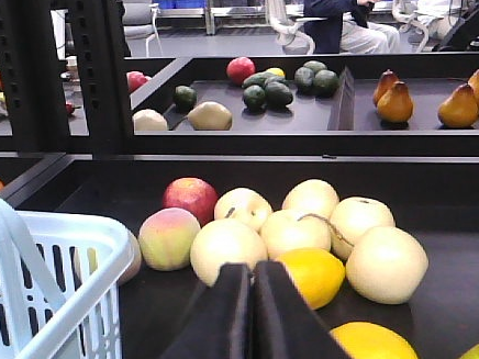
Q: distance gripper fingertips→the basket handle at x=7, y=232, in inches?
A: roughly 8.6 in
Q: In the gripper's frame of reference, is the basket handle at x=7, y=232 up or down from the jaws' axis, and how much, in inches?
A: 2.7 in down
